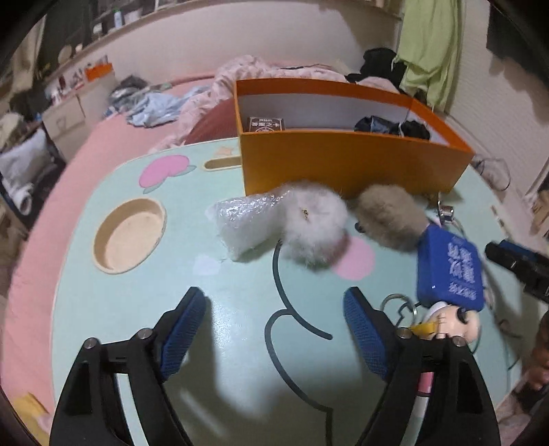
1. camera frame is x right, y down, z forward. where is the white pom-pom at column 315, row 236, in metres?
(0.022, 0.001, 0.113)
